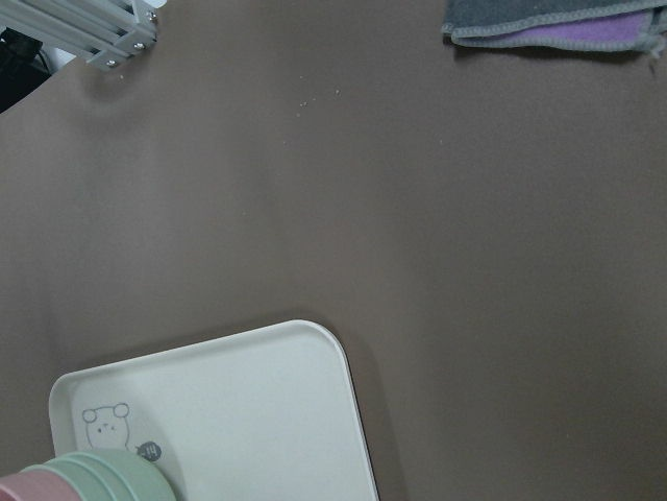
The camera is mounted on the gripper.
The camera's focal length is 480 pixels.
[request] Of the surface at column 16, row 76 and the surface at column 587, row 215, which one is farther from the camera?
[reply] the surface at column 16, row 76
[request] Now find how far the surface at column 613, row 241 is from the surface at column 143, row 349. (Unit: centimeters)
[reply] about 36.1 cm
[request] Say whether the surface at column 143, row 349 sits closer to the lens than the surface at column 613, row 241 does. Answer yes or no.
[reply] no
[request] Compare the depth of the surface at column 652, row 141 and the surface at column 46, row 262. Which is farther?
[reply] the surface at column 46, row 262
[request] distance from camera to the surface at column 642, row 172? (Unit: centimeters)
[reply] about 26.1 cm
